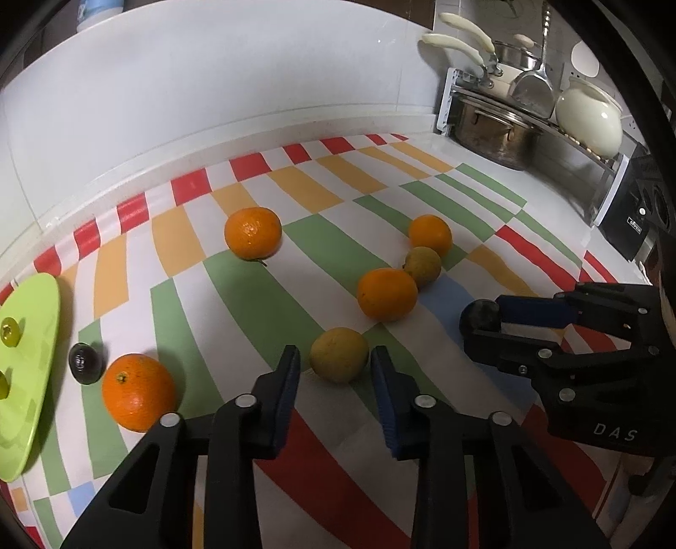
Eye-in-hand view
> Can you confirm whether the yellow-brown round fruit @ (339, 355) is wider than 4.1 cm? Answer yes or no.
No
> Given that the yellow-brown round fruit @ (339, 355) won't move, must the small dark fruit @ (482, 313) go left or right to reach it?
Left
